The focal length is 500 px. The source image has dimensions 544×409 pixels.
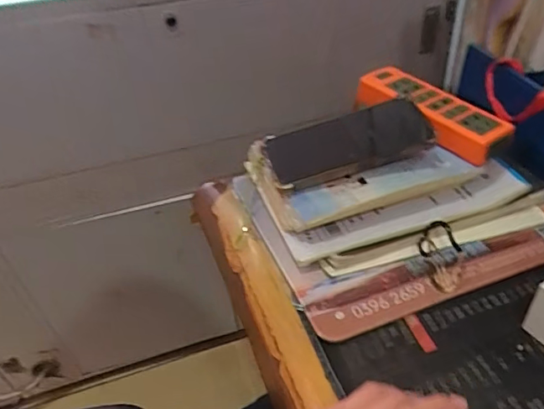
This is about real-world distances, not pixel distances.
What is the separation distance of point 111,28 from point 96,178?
0.27 m

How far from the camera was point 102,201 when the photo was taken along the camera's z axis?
0.97 m

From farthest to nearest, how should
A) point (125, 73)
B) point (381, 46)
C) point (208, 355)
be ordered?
point (208, 355) → point (381, 46) → point (125, 73)

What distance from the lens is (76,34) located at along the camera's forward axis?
0.79 metres

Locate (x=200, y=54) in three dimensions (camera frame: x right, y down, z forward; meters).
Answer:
(-0.116, -0.246, 0.915)

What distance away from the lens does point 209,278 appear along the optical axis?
1147mm

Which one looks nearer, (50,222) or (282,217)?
(282,217)

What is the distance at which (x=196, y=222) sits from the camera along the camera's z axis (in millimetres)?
1034

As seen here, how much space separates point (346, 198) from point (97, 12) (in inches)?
18.95

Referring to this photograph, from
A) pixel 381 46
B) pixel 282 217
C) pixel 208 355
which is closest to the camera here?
pixel 282 217

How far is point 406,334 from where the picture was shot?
40.5cm

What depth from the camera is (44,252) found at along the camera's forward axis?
101.8 cm

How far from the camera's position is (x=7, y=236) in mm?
974

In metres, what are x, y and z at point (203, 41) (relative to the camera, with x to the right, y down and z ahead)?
(-0.106, -0.253, 0.870)

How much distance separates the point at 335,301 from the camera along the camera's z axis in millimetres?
429

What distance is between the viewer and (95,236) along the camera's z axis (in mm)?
1014

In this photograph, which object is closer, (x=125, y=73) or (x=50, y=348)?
(x=125, y=73)

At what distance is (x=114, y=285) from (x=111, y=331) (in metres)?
0.14

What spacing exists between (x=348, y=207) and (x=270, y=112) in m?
0.65

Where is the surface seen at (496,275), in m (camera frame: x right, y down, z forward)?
(0.210, 0.066, 0.444)

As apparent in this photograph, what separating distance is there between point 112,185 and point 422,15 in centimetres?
66.1

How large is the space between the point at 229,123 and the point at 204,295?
0.39 m

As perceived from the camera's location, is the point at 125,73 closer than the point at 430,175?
No
